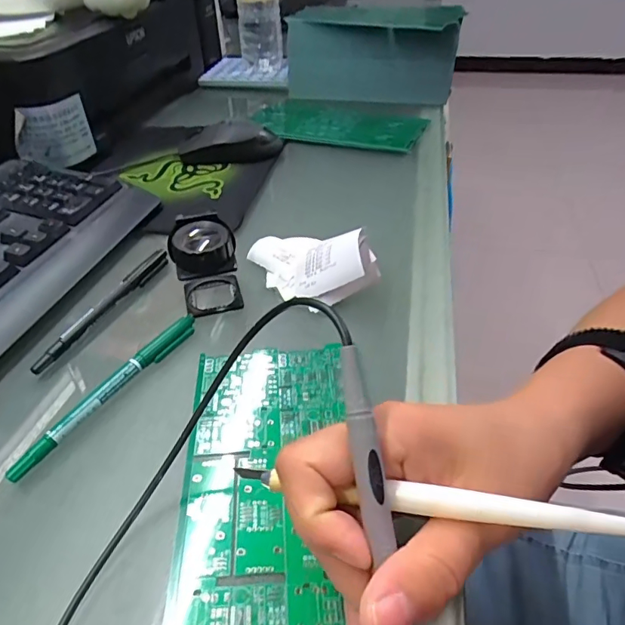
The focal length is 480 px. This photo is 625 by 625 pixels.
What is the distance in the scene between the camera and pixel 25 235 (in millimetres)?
374

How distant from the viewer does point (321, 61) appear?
678 millimetres

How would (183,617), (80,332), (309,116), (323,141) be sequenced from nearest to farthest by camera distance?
1. (183,617)
2. (80,332)
3. (323,141)
4. (309,116)

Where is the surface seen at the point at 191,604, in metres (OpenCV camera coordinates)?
(-0.050, 0.122, 0.191)

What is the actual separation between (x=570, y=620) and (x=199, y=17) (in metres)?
0.89

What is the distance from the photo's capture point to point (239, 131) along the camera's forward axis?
522mm

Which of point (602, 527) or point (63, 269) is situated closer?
point (602, 527)

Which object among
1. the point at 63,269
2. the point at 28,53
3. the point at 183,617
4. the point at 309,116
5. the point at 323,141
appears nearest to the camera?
the point at 183,617

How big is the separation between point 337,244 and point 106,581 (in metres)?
0.24

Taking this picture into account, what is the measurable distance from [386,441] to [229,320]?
0.643ft

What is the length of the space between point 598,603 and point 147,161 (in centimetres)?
60.6

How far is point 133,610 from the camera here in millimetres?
192

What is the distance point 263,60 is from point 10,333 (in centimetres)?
62.8

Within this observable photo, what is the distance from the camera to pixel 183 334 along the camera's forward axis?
1.043 feet

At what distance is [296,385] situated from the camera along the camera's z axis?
288 mm

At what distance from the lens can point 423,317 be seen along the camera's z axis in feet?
1.15

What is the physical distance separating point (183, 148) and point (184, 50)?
0.34 metres

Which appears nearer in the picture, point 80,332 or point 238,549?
point 238,549

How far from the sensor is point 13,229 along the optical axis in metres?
0.38

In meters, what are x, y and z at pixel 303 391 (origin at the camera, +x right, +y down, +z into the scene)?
(-0.006, 0.047, 0.284)

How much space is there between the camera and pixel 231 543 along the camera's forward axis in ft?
0.69

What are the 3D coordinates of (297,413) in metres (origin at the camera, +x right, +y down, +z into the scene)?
(-0.009, 0.058, 0.271)

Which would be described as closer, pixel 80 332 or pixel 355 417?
pixel 355 417
